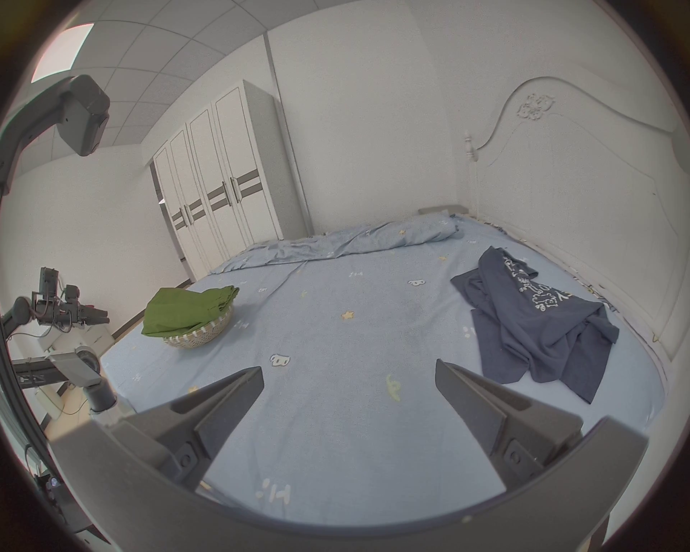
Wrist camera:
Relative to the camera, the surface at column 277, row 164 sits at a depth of 153 cm.
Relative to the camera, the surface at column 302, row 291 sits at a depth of 67 cm.
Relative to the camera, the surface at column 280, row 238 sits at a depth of 160 cm.
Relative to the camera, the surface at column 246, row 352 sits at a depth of 42 cm.
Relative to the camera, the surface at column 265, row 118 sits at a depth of 131 cm.
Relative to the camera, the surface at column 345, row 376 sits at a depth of 31 cm.
